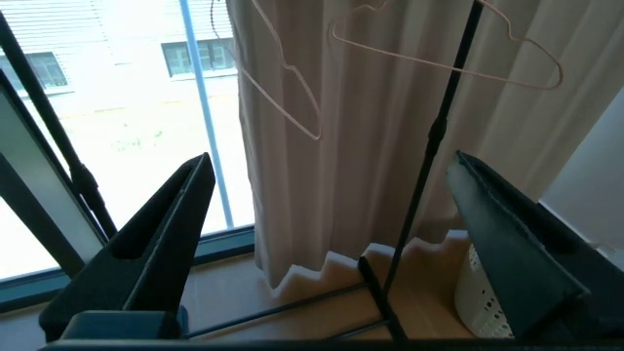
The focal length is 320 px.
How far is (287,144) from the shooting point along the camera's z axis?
960 mm

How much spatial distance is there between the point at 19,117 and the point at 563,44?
1.556 m

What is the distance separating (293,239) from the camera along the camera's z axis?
49.71 inches

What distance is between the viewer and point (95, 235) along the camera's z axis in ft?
3.935

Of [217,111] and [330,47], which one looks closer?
[330,47]

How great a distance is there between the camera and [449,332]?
1216mm

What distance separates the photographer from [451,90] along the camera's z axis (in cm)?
68.5

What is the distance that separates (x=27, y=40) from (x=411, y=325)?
150.2 cm

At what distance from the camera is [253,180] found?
3.184 ft

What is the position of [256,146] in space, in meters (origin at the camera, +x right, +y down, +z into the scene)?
(-0.142, -0.082, 0.887)

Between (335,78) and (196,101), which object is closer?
(335,78)

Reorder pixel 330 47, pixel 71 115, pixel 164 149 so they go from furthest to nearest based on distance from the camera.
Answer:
1. pixel 164 149
2. pixel 71 115
3. pixel 330 47

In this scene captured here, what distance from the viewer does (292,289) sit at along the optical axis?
4.417ft

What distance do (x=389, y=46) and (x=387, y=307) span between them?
963 mm

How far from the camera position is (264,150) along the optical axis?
91.2cm

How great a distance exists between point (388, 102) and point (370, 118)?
73 mm

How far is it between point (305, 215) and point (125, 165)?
650 millimetres

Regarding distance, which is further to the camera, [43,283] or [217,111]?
[43,283]

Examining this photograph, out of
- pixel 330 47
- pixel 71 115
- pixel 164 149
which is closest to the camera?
pixel 330 47

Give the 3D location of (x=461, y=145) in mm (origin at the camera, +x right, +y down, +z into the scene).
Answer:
(546, -109, 1135)

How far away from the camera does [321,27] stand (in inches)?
28.45

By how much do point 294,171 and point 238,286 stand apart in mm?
629

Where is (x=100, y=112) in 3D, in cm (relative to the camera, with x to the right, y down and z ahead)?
(-62.3, -19.2, 95.8)
